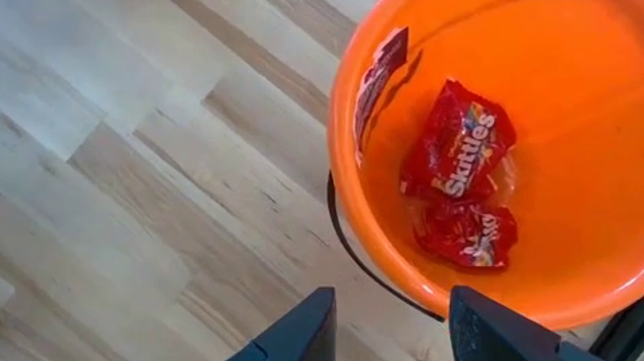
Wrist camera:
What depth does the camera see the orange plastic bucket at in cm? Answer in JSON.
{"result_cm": 22.1}
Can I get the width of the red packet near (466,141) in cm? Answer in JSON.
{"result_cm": 5.4}
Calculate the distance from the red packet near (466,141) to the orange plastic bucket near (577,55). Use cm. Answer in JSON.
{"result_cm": 8.4}
